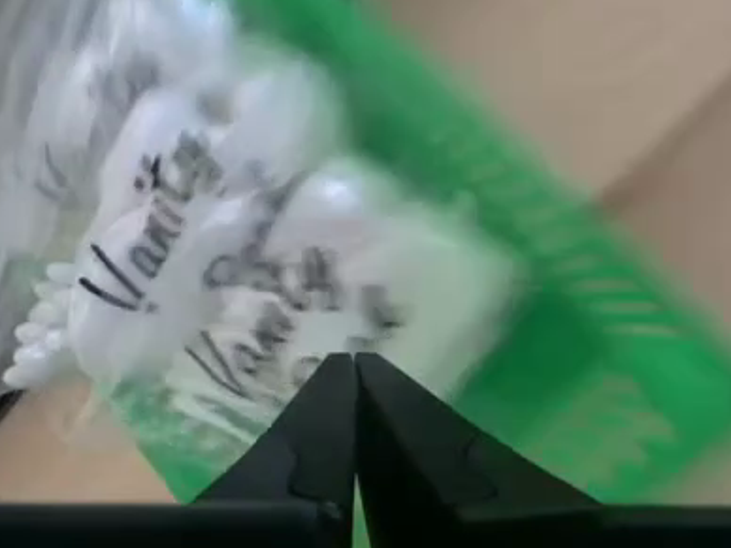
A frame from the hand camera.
Input: What's the as-the-crow-flies distance from the spot at (630,294) to the spot at (428,21) (metres)? Answer in JSON.
Output: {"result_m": 0.096}
Input: Report the depth value at the spot at (652,87). Use metres. Answer in JSON.
Output: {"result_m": 0.167}
Input: For the log: distance between the spot at (690,392) and the spot at (711,153) (metres)? Answer in JSON.
Output: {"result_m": 0.061}
Input: I'd like the distance from the camera to the spot at (466,36). Use metres. Answer in JSON.
Output: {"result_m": 0.179}
Input: What's the camera depth reading for the spot at (630,294) (metres)? Answer in JSON.
Output: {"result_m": 0.166}
Input: What's the camera's distance to the spot at (428,21) (metres)? Answer in JSON.
Output: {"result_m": 0.182}
